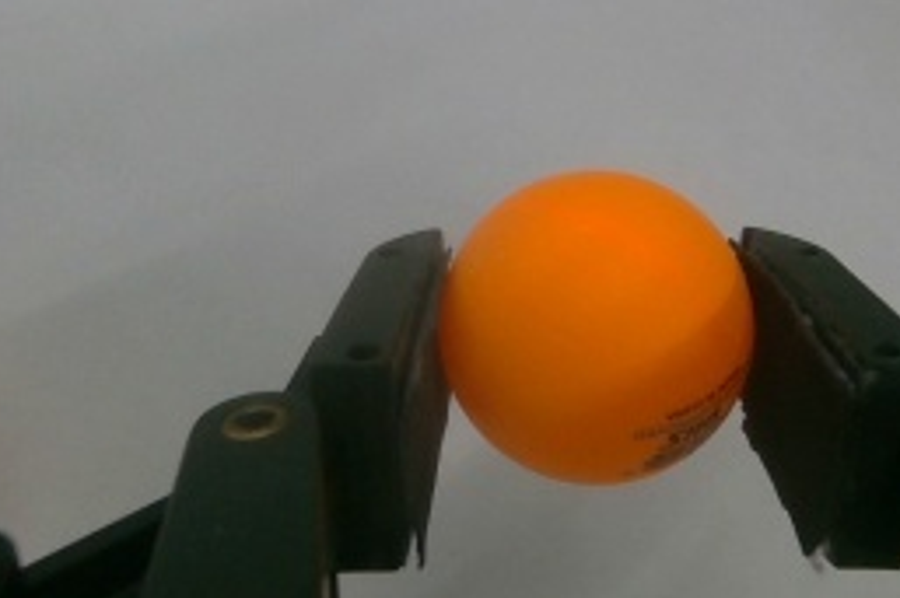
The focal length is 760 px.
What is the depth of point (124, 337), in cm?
16.2
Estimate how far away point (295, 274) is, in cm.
17.8
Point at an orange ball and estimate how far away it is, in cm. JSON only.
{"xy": [597, 323], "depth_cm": 7.5}
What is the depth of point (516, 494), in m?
0.166
